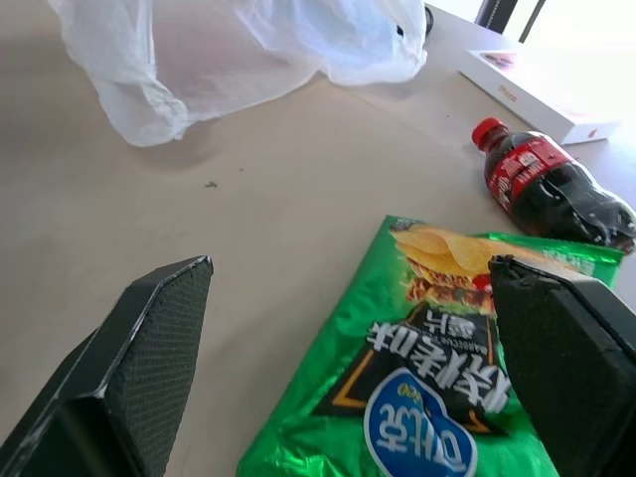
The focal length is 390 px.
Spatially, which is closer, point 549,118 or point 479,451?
point 479,451

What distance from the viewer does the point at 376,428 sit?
0.161 m

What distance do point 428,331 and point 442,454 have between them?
5.7 centimetres

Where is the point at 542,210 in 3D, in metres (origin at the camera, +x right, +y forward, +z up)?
(0.167, 0.283, 0.020)

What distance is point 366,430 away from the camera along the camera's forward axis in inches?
6.33

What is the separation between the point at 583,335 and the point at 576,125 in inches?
17.33

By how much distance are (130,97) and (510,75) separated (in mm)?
421

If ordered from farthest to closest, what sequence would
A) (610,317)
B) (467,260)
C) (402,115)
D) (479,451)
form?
(402,115) > (467,260) > (479,451) > (610,317)

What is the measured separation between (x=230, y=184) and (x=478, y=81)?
0.360m

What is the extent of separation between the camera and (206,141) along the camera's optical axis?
0.319 m

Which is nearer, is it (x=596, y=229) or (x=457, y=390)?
(x=457, y=390)

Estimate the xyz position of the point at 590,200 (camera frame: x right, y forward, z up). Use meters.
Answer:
(0.194, 0.270, 0.026)

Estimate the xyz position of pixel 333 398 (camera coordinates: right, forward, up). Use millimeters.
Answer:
(9, 171, -71)

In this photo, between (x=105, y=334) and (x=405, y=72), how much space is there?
43.6cm

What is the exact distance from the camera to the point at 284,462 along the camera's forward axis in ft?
0.511

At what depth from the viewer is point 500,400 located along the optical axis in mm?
171

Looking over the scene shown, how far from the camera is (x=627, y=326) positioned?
0.204 feet

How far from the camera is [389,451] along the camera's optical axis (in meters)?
0.154

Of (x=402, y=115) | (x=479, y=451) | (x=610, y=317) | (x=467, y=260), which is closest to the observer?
(x=610, y=317)

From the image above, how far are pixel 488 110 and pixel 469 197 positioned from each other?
0.183 metres

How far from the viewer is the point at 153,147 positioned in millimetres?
305

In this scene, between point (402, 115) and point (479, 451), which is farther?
point (402, 115)

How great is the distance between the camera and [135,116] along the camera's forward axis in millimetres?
271
